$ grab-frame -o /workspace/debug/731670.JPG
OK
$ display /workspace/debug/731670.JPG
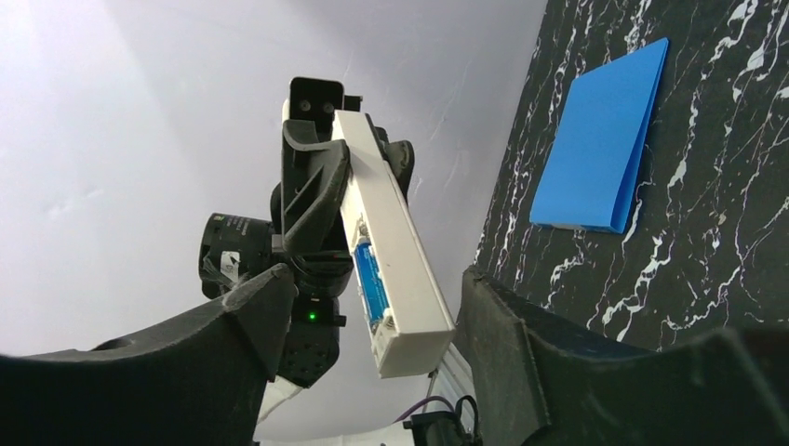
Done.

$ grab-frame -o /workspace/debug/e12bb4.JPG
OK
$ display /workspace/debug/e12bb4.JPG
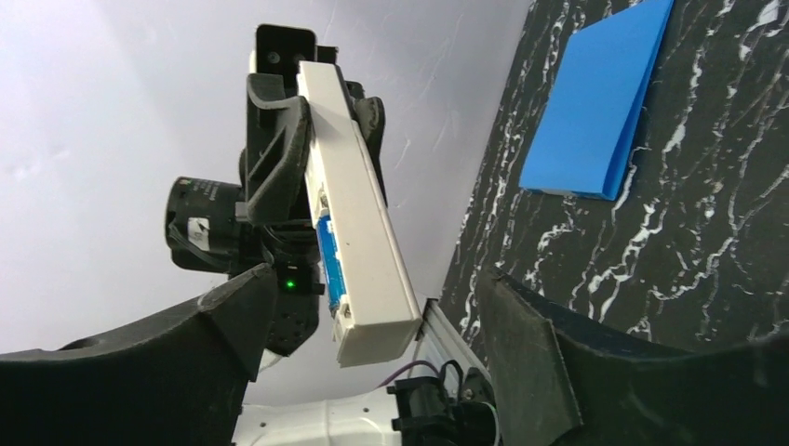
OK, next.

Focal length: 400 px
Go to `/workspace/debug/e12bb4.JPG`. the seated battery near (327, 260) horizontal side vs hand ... left
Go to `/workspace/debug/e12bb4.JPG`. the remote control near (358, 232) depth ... 0.14 m
